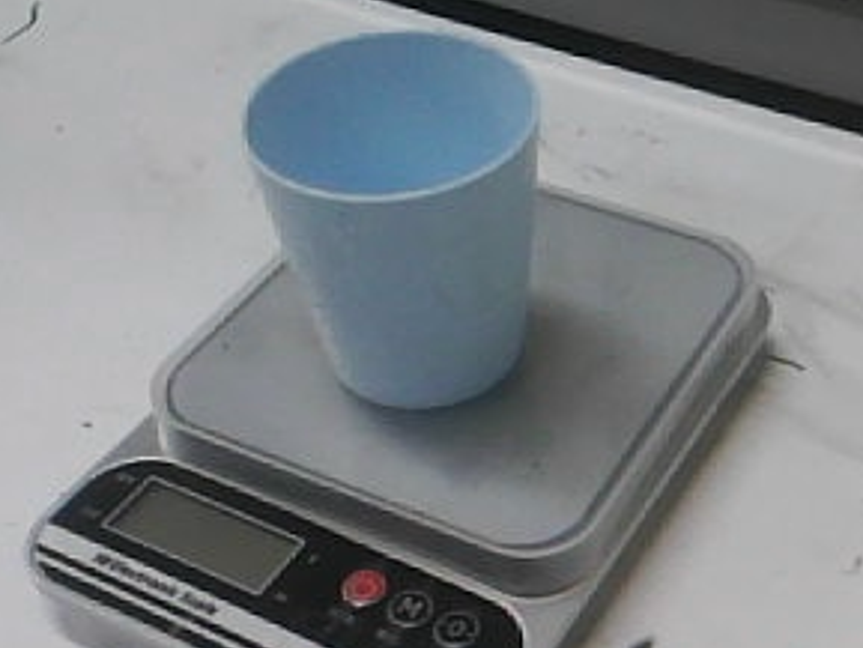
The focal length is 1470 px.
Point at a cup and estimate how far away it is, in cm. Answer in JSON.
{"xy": [389, 138], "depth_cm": 39.6}
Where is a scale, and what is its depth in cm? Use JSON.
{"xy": [347, 571], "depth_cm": 38.8}
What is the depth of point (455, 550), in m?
0.386
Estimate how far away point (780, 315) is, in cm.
49.7
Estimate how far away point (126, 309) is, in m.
0.506
